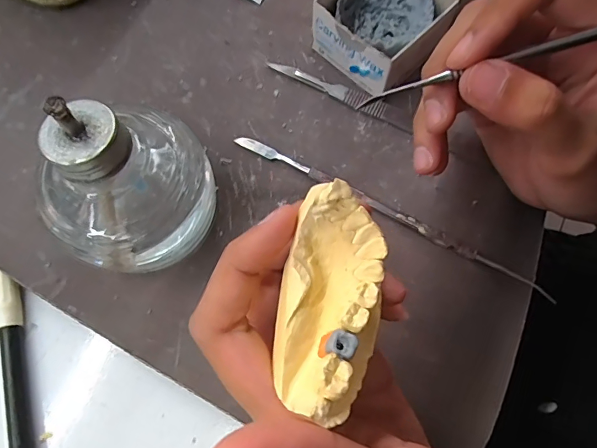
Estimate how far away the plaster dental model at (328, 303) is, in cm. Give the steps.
Opposite edges: (344, 180), (313, 422)
Actual span across the view ≈ 6.9 cm
Apparent span = √((344 - 313)² + (422 - 180)²) = 244 px
Focal length ≈ 430 px
Distance from the camera = focal length · actual span / apparent span = 430 · 6.9 / 244 = 12.2 cm
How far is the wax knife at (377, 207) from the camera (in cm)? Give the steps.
Opposite edges: (236, 137), (545, 292)
Actual span across the view ≈ 17.6 cm
Apparent span = √((545 - 236)² + (292 - 137)²) = 346 px
Distance from the camera = focal length · actual span / apparent span = 430 · 17.6 / 346 = 21.9 cm
